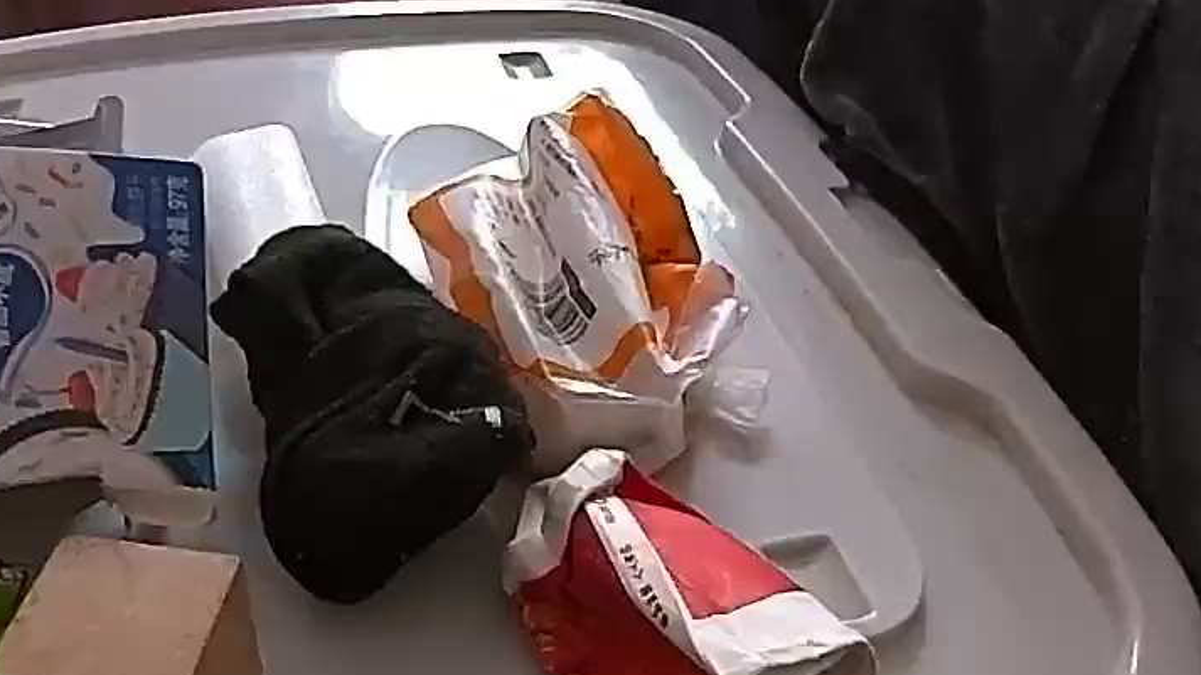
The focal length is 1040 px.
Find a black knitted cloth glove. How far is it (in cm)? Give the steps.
Pixel: (371, 423)
Edges: (263, 462), (453, 312)
Size in pixels = sqrt((453 - 263)^2 + (462 - 312)^2) = 242 px
True size: about 4.9 cm
Distance from the camera = focal length * true size / size in pixels = 1040 * 4.9 / 242 = 21.1 cm
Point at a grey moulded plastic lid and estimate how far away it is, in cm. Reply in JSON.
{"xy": [1028, 507], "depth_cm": 24.2}
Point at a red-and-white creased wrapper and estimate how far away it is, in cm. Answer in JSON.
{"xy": [674, 642], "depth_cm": 16.1}
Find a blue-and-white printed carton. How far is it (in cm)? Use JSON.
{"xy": [76, 322], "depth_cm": 18.4}
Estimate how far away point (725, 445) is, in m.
0.254
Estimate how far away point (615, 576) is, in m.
0.183
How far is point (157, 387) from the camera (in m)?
0.191
